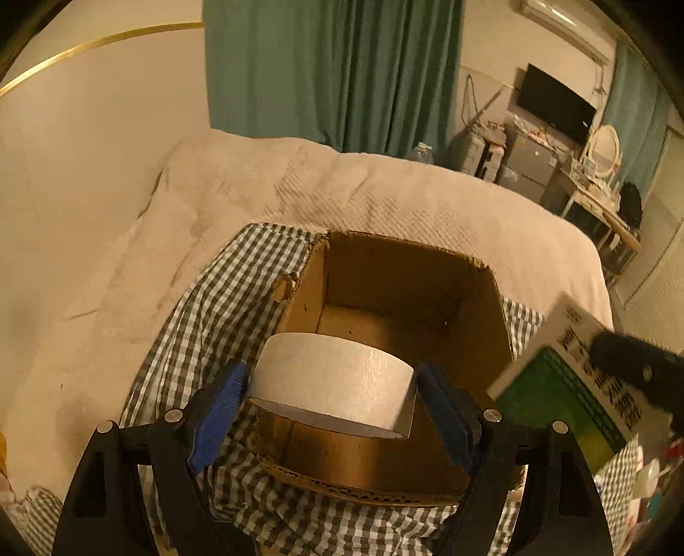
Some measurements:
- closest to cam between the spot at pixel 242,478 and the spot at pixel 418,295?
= spot at pixel 242,478
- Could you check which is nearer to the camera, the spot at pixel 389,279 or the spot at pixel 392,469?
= spot at pixel 392,469
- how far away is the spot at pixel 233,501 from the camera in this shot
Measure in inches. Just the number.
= 8.3
